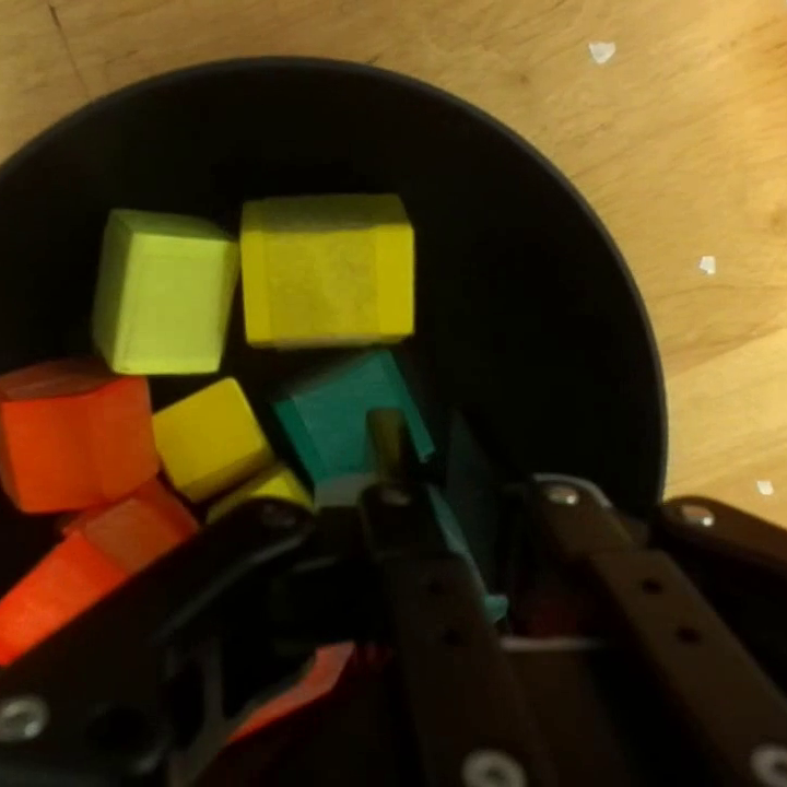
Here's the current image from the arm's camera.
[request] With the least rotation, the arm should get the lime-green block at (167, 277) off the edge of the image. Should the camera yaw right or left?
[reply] right
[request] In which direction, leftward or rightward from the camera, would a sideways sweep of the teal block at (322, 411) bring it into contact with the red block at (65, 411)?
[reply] leftward
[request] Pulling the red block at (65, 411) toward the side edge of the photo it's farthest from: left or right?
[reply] right
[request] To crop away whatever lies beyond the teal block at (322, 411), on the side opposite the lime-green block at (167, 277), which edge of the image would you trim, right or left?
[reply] right
